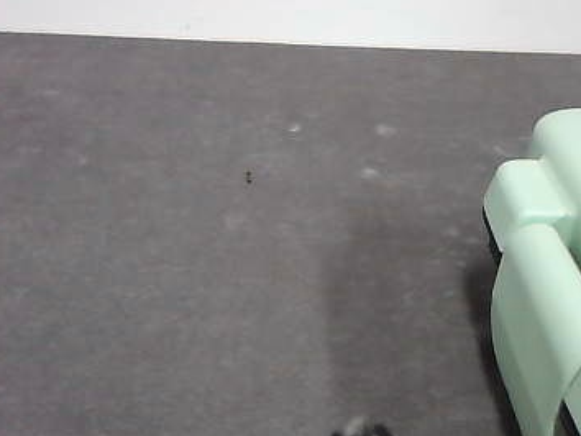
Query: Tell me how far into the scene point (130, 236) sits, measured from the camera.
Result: Around 40 centimetres
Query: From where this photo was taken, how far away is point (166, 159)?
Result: Around 48 centimetres
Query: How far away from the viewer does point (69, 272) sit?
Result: Around 37 centimetres
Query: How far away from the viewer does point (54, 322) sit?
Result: Around 34 centimetres
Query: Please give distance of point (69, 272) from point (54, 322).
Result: Around 4 centimetres
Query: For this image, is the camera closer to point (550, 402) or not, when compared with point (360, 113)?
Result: Yes
